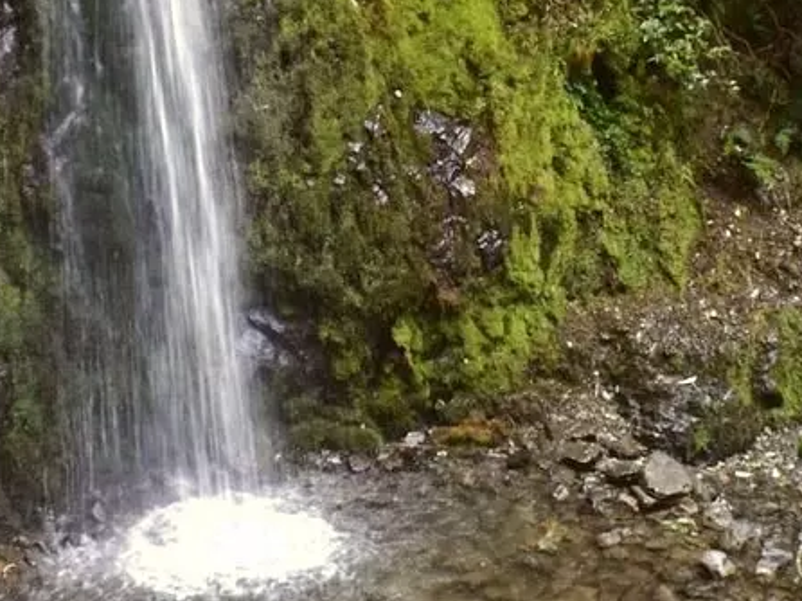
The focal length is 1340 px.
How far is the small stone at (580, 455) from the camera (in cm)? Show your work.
Endpoints: (558, 455), (603, 455)
Actual size: about 21.3 cm
Apparent size = 603 - 558 = 45 px
Distance from the camera = focal length * actual size / apparent size = 1340 * 21.3 / 45 = 634.3 cm
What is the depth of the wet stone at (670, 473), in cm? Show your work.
Endpoints: (639, 477), (694, 477)
Actual size: about 25.2 cm
Apparent size = 694 - 639 = 55 px
Distance from the camera = focal length * actual size / apparent size = 1340 * 25.2 / 55 = 614.0 cm
